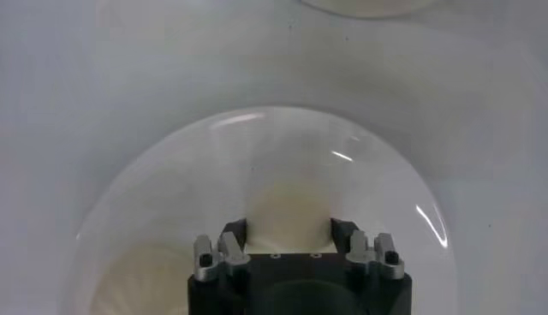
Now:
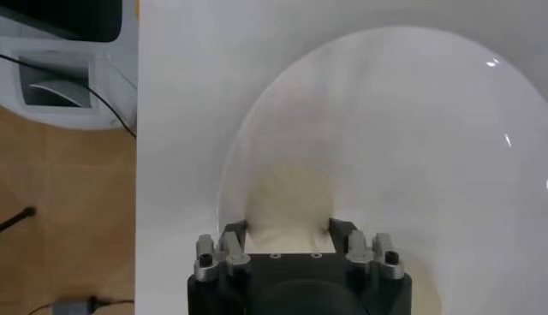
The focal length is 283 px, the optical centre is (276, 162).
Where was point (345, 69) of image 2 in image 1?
[225, 144]
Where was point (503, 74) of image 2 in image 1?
[391, 160]
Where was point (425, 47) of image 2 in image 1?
[313, 127]
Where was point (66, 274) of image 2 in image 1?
out of view
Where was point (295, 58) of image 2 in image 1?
[179, 124]
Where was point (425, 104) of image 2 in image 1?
[314, 183]
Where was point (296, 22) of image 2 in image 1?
[182, 85]
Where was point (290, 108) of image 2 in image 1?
[162, 182]
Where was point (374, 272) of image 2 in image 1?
on the gripper
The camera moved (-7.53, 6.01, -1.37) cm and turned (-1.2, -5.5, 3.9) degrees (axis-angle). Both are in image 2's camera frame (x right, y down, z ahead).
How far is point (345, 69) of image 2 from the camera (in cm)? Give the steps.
Same point in image 1: (225, 144)
Lens distortion: small
Without the rotation = (225, 144) rotated by (1.2, 5.5, -3.9) degrees = (251, 141)
Parallax in x = 251 - 345 = -94 px
Pixels from centre = 251 - 276 = -25 px
Depth = (focal length * move right - pixels from centre * move ahead) / parallax = (283 * (-7.53) - (-25) * (-1.37)) / (-94) = (-2130.99 - 34.25) / (-94) = -2165.24 / (-94) = 23.0 cm
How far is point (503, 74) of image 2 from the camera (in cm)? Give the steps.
Same point in image 1: (391, 160)
Lens distortion: small
Without the rotation = (391, 160) rotated by (1.2, 5.5, -3.9) degrees = (423, 145)
Parallax in x = 423 - 503 = -80 px
Pixels from centre = 423 - 276 = 147 px
Depth = (focal length * move right - pixels from centre * move ahead) / parallax = (283 * (-7.53) - 147 * (-1.37)) / (-80) = (-2130.99 - (-201.39)) / (-80) = -1929.6 / (-80) = 24.1 cm
